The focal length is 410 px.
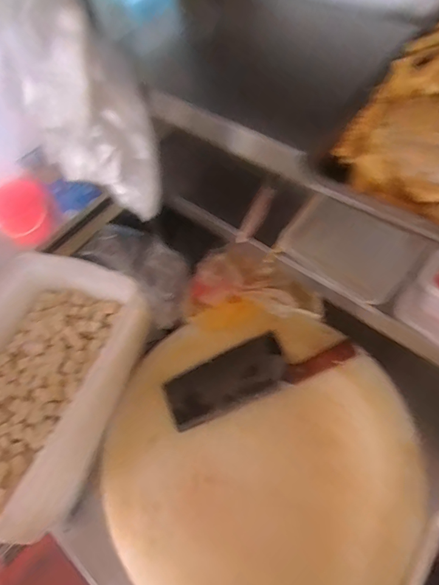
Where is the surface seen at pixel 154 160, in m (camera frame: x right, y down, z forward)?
(-0.106, -0.216, 0.658)

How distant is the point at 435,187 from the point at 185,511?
1.784ft

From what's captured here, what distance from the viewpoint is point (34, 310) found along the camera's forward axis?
0.769 meters

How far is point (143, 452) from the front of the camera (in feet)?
2.161

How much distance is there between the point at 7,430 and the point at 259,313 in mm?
445

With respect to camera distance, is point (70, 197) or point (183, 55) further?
point (70, 197)

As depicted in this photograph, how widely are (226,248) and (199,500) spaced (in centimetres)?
41.6

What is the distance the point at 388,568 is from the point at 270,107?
2.797 ft

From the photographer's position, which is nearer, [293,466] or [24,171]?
[293,466]

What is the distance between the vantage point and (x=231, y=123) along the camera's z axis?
2.907ft

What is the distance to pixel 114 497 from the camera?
62.7cm

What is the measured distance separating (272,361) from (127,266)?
32.9 centimetres

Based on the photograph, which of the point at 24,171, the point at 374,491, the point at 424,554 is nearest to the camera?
the point at 424,554

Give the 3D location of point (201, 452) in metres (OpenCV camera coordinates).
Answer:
(-0.028, 0.246, 0.661)

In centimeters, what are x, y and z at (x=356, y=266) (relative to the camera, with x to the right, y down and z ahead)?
(19.8, -3.9, 60.2)

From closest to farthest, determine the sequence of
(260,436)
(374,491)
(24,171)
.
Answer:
(374,491) < (260,436) < (24,171)

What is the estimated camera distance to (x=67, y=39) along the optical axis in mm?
450

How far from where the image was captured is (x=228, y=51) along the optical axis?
76.2 cm

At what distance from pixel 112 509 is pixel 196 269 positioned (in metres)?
0.403

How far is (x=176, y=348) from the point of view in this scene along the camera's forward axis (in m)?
0.723

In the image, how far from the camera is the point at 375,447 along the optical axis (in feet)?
2.046

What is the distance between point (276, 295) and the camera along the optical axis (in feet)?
2.426
